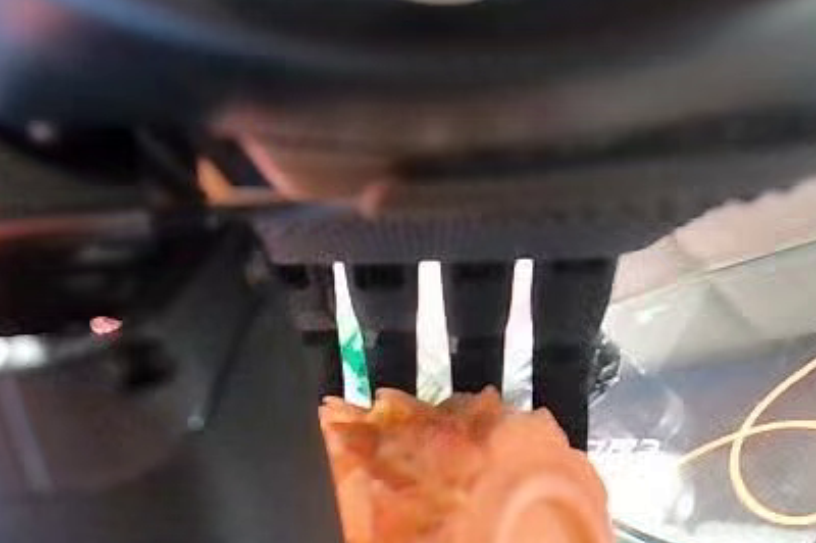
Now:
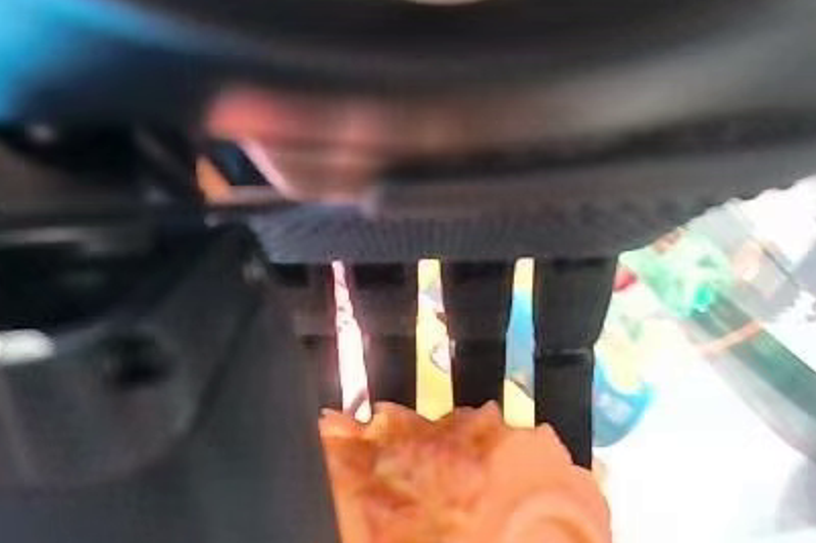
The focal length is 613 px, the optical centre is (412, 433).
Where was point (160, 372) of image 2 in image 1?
on the gripper
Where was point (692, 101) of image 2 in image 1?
on the gripper
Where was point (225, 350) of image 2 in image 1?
on the gripper
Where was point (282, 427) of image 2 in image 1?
on the gripper
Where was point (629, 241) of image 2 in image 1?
on the gripper
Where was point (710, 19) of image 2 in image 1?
on the gripper
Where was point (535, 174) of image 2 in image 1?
on the gripper
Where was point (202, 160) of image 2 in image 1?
on the gripper
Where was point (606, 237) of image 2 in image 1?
on the gripper
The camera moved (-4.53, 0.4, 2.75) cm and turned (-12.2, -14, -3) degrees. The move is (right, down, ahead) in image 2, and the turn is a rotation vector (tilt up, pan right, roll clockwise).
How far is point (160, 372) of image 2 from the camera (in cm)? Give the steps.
In image 1: it moves with the camera, so can't triangulate
Estimated depth ~ 4.7 cm
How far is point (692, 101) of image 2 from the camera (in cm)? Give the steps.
In image 1: it moves with the camera, so can't triangulate
Estimated depth ~ 4.7 cm
